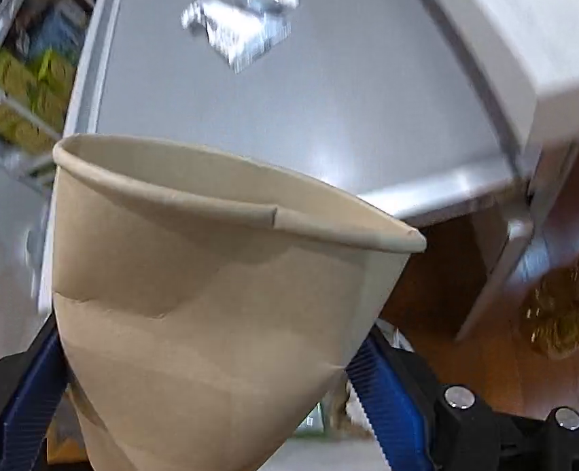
Could you work out the distance between the point at (225, 70) and the point at (476, 230), in meters? No need to be exact. -> 0.28 m
distance the point at (30, 239) and the point at (188, 243)
(Unit: meters) No need to be exact. -> 0.94 m
What's the z-distance of the point at (462, 281) from the camera, in meters? No need to be exact. -> 0.89 m
How far from the camera would you say the point at (188, 243) is, in meters? No need to be exact. -> 0.07 m
distance camera the point at (30, 239)
(Unit: meters) No need to be exact. -> 0.82 m
Distance, the point at (325, 265) to the point at (523, 124), in meters? No need to be exact. -> 0.13 m
Along the viewing direction, how far away is the point at (523, 124), in meters? No need to be exact. -> 0.15 m
How far is the point at (325, 265) from me, looking through this camera, in meters? No need to be exact. -> 0.08 m
